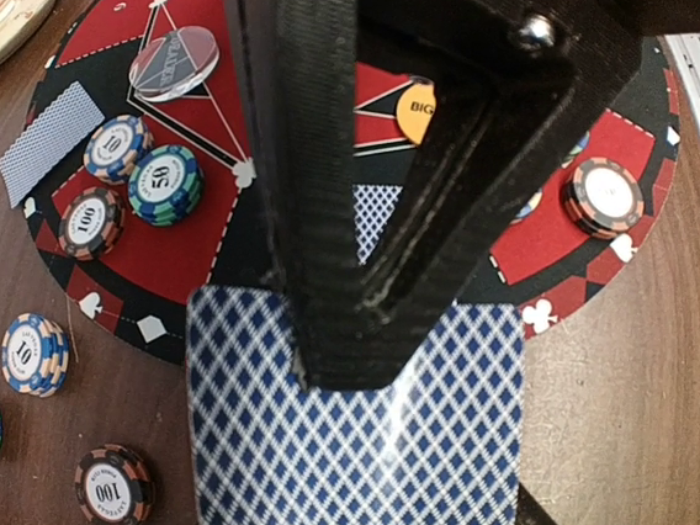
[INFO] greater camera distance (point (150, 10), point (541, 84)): point (150, 10)
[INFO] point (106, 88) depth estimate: 23.5 centimetres
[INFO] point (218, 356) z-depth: 6.4 centimetres
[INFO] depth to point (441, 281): 6.5 centimetres
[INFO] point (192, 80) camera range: 22.1 centimetres
